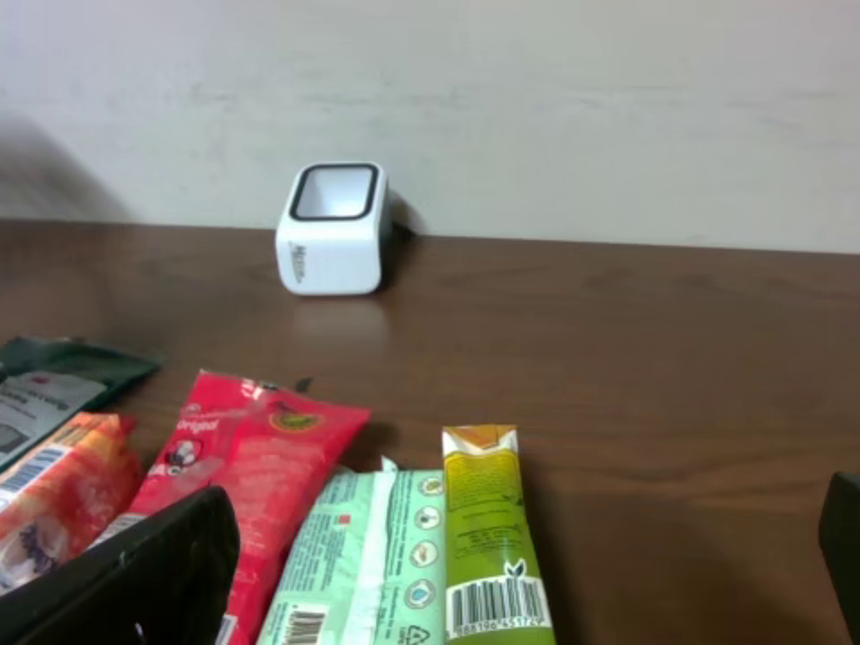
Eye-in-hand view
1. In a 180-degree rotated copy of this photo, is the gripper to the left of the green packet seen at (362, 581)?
yes
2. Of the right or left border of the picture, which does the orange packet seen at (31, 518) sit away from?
right
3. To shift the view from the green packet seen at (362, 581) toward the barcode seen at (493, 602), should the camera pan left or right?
right
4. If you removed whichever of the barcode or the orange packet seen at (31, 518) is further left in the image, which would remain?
the barcode
